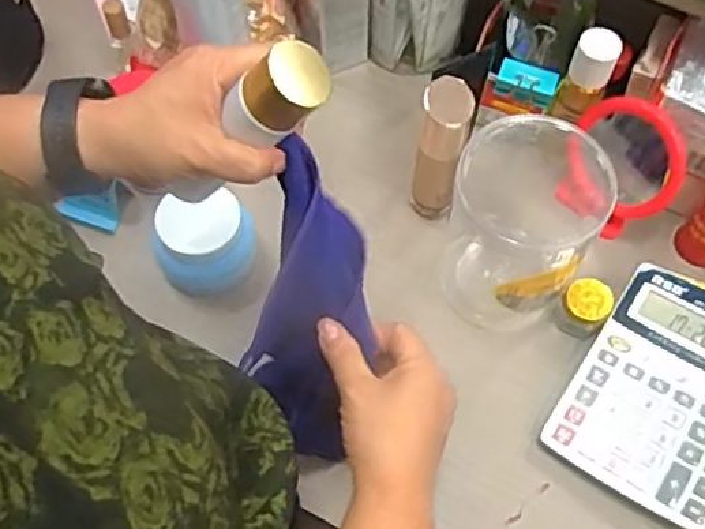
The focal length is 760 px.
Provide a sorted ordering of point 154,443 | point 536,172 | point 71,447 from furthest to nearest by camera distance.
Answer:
point 536,172 > point 154,443 > point 71,447

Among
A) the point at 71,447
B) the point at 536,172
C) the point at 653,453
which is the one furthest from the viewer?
the point at 536,172

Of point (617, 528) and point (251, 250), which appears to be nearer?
point (617, 528)

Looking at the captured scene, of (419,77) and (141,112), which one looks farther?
(419,77)

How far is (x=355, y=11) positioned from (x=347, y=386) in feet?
1.407

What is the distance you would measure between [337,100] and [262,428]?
41.6 centimetres

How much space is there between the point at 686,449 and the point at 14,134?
1.699 feet

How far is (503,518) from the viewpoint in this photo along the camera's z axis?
1.925ft

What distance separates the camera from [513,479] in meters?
0.602

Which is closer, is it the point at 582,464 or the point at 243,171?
the point at 243,171

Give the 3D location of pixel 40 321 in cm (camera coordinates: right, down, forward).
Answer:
(-11.5, 2.1, 28.0)

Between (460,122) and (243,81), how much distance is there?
0.764 feet

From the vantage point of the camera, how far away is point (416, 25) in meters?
0.748

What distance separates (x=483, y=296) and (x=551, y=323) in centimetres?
6.3

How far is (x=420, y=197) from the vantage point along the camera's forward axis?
0.686 meters

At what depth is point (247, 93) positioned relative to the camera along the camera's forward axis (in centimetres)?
41.4

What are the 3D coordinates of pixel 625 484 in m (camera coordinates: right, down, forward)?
(0.209, 0.169, 0.574)

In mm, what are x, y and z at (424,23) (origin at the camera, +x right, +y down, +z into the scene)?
(69, -227, 740)

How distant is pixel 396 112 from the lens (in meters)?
0.770

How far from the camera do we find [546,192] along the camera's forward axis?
733 millimetres

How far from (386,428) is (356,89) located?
446 millimetres

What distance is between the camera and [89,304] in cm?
31.1

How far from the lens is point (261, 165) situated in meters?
0.434
